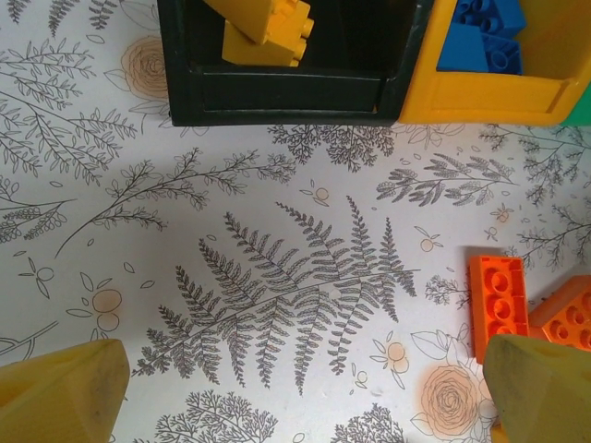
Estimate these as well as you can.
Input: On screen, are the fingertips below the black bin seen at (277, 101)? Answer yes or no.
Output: Yes.
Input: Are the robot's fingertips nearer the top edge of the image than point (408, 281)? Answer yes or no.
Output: No.
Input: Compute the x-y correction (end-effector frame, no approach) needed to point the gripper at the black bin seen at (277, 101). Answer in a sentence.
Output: The sideways and vertical offset from the gripper's axis to the black bin is 1.3 centimeters left and 4.8 centimeters up.
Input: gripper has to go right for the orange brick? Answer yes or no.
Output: Yes.
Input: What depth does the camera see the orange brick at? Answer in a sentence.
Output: Looking through the camera, the orange brick is about 22.1 centimeters away.
